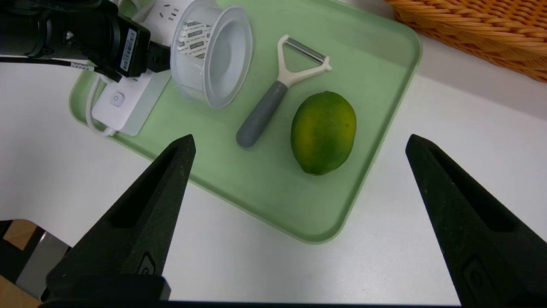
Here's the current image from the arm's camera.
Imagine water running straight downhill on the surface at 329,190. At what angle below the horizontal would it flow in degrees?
Around 0 deg
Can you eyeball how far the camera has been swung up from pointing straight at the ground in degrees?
Around 12 deg
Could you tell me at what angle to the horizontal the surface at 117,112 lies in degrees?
Around 3 deg
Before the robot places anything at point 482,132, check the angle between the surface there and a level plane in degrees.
Around 0 deg
